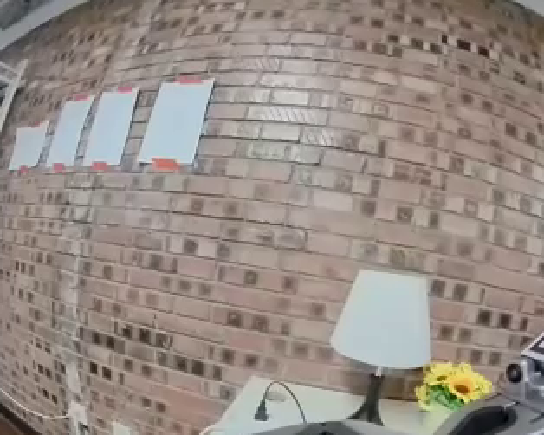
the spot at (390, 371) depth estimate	58.6 centimeters
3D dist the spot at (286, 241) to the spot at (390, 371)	47.4 centimeters
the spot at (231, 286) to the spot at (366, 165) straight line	50.9 centimeters
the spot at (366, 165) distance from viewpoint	71.3 centimeters
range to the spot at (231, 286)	73.2 centimeters
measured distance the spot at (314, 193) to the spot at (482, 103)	62.0 centimeters
